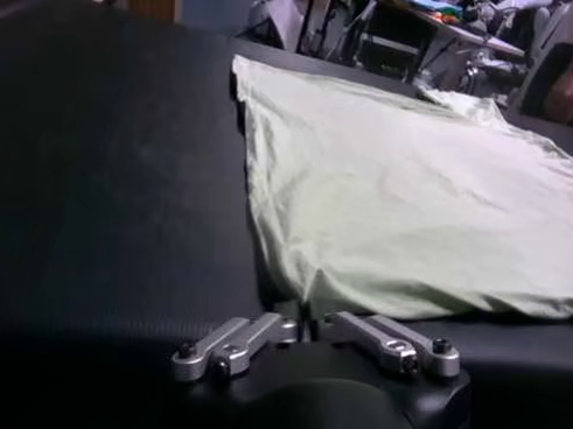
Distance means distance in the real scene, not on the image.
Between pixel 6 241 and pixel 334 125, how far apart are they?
35.5 centimetres

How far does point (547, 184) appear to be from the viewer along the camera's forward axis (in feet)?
1.634

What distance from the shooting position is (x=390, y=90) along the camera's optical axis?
65.4cm

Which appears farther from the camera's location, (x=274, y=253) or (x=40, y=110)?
(x=40, y=110)

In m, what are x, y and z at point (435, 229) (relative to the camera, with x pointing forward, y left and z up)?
(0.344, -0.135, -0.013)

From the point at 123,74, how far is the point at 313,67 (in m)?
0.322

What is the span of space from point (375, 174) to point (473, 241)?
115 millimetres

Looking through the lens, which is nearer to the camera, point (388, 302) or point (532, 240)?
point (388, 302)

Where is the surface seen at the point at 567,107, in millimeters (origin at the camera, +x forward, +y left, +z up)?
(839, -624, 236)

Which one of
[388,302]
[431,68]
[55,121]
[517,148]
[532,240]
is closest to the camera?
[388,302]

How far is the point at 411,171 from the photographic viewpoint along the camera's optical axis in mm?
423

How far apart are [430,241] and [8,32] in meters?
0.504

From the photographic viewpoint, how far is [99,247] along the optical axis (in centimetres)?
22.9

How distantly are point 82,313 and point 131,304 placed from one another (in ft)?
0.077

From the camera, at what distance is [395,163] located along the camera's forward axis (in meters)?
0.428

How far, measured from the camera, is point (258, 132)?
1.273 feet

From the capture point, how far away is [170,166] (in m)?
0.317

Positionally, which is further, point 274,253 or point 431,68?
point 431,68

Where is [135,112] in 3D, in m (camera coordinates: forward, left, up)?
(0.371, 0.146, 0.099)

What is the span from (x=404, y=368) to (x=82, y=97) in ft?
1.195

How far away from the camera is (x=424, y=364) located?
0.533 feet

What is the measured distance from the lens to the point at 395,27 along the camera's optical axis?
12.264 feet

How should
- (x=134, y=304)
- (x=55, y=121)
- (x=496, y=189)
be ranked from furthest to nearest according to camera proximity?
(x=496, y=189) → (x=55, y=121) → (x=134, y=304)
